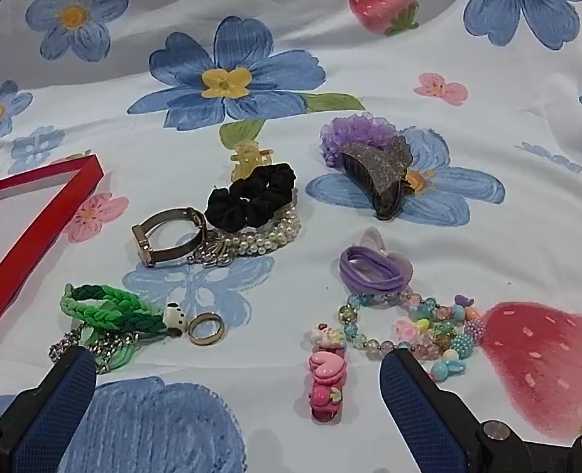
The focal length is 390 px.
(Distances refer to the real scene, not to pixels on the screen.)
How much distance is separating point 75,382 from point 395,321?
18.2cm

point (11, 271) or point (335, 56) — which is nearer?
point (11, 271)

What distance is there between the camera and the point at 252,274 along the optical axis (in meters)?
0.264

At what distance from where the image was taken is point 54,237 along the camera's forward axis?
0.321 meters

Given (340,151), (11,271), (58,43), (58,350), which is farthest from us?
(58,43)

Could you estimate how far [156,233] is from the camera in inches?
12.35

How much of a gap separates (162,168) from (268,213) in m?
0.165

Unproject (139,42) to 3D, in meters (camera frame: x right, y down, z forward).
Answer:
(-0.233, -0.317, 0.533)

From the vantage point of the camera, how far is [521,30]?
456 mm

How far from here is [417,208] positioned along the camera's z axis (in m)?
0.302

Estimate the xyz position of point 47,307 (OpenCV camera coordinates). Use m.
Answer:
(-0.187, 0.056, 0.253)

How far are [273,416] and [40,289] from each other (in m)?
0.223

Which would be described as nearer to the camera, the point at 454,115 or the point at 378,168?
the point at 378,168

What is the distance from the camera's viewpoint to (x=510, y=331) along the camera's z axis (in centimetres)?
20.3

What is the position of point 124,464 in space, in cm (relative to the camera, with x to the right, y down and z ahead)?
(-7.6, 11.0, 14.9)

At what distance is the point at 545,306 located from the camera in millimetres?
215

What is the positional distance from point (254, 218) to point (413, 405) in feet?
0.681

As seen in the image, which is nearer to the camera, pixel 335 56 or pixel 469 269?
pixel 469 269

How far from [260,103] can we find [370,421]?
16.38 inches

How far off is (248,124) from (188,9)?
0.926 ft

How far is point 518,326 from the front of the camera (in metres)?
0.205

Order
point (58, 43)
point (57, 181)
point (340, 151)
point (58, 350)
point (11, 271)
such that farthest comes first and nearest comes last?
point (58, 43) > point (57, 181) > point (340, 151) > point (11, 271) > point (58, 350)

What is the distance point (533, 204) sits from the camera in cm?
30.2
